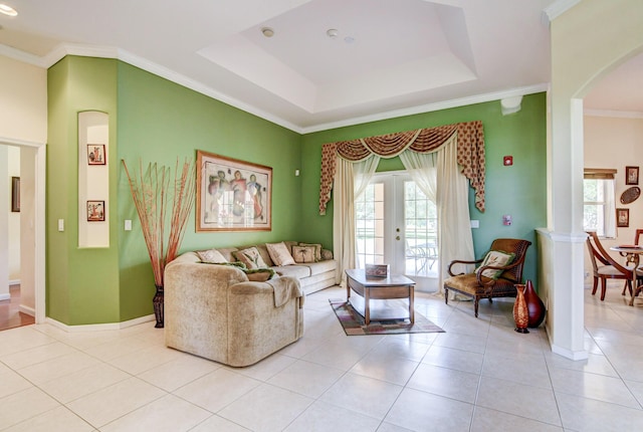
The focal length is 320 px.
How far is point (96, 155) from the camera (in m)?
3.674
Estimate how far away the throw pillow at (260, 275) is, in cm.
306.8
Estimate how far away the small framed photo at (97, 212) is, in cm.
366.0
